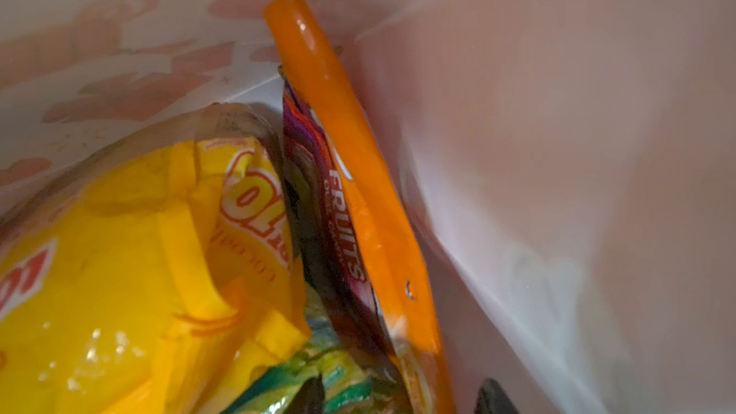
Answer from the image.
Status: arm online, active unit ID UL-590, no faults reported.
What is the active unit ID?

The active unit ID is UL-590.

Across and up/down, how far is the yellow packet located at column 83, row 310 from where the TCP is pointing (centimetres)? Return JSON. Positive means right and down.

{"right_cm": -5.9, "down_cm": -3.6}

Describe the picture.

Shiny, colorful packets, including yellow, orange, purple and green ones, sit inside a pale bag with reddish printing, with dark gripper tips at the bottom edge.

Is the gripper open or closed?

It is open.

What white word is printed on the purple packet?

The word FRUITS.

